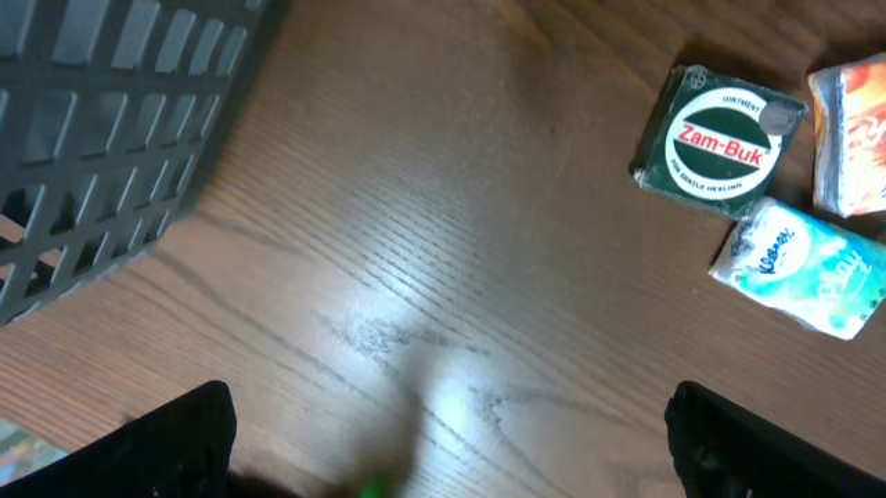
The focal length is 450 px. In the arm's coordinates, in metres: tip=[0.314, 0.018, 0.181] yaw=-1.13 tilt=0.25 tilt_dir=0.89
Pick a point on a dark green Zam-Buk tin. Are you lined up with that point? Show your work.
Dark green Zam-Buk tin: pixel (724, 123)
Going straight down, the gripper lands at: (478, 232)
Offset right in the image ≈ 0.124 m
Offset up in the image ≈ 0.066 m
Image right, in the arm's axes = (cos(yaw), sin(yaw)) = (cos(-1.13), sin(-1.13)) = (0.427, -0.904)
Image up, in the arm's axes = (-sin(yaw), cos(yaw)) = (0.904, 0.427)
Move = offset right * image right + offset up * image up = 0.124 * (0.427, -0.904) + 0.066 * (0.904, 0.427) = (0.113, -0.084) m
Target = tip + move = (0.314, 0.018) + (0.113, -0.084) = (0.427, -0.066) m
Length of the move = sqrt(0.113^2 + (-0.084)^2) = 0.141 m
Lined up (within 0.02 m)? 0.141 >= 0.02, so no
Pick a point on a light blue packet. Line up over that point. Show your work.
Light blue packet: pixel (800, 264)
Going straight down, the gripper lands at: (478, 232)
Offset right in the image ≈ 0.170 m
Offset up in the image ≈ -0.005 m
Image right, in the arm's axes = (cos(yaw), sin(yaw)) = (cos(-1.13), sin(-1.13)) = (0.427, -0.904)
Image up, in the arm's axes = (-sin(yaw), cos(yaw)) = (0.904, 0.427)
Move = offset right * image right + offset up * image up = 0.170 * (0.427, -0.904) + (-0.005) * (0.904, 0.427) = (0.068, -0.156) m
Target = tip + move = (0.314, 0.018) + (0.068, -0.156) = (0.382, -0.138) m
Length of the move = sqrt(0.068^2 + (-0.156)^2) = 0.170 m
Lined up already (within 0.02 m)? 0.170 >= 0.02, so no
